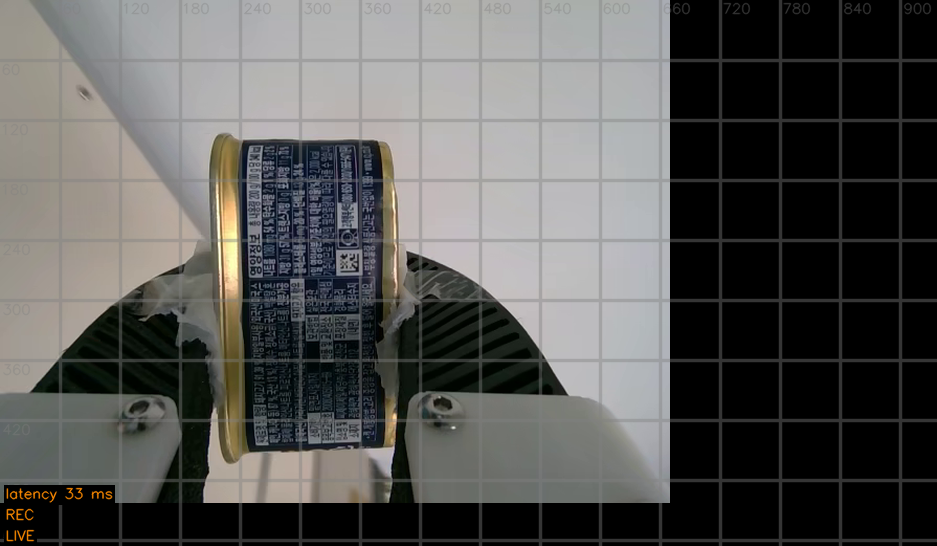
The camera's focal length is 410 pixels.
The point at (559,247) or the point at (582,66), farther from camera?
The point at (559,247)

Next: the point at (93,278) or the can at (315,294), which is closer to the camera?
The can at (315,294)

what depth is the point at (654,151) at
Roughly 21.1 inches

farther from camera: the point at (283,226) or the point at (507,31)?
The point at (507,31)

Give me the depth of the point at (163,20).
Roughly 17.7 inches

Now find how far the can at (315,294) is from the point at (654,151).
Roughly 24.6 inches

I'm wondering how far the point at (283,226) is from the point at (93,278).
Roughly 15.6 inches

